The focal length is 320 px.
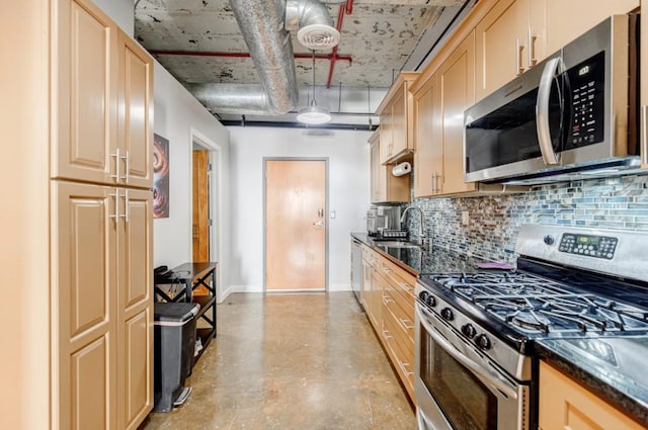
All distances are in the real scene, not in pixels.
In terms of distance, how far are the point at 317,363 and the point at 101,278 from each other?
1.81 meters

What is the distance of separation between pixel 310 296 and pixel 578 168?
3.84 meters

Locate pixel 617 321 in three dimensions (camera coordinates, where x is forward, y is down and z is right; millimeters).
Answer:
(964, 321, 886)

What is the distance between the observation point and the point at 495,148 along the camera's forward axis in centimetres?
153

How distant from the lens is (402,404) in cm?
212

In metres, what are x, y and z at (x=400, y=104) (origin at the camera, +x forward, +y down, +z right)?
(3.03, -1.05, 0.73)

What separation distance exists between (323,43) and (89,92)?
1.51 meters

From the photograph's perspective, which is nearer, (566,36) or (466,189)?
(566,36)

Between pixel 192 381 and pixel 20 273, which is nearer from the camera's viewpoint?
pixel 20 273

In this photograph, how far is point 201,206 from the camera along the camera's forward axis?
4.31 meters

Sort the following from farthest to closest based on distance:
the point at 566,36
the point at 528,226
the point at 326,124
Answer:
the point at 326,124 > the point at 528,226 > the point at 566,36

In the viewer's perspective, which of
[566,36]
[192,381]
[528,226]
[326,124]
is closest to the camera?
[566,36]

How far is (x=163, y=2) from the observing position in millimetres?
2510

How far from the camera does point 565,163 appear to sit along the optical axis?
109cm

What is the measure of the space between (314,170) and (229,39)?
7.28 feet

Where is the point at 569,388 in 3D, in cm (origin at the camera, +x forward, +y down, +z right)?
(78, 42, 60)

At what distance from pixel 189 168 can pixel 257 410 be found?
2.36 m

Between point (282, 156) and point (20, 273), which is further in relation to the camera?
point (282, 156)

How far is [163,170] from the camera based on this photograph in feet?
8.99

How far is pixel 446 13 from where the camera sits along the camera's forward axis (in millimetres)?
2662

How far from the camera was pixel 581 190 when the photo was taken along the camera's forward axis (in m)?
1.45

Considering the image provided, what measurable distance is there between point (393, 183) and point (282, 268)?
218 centimetres

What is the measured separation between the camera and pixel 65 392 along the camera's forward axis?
1231 millimetres
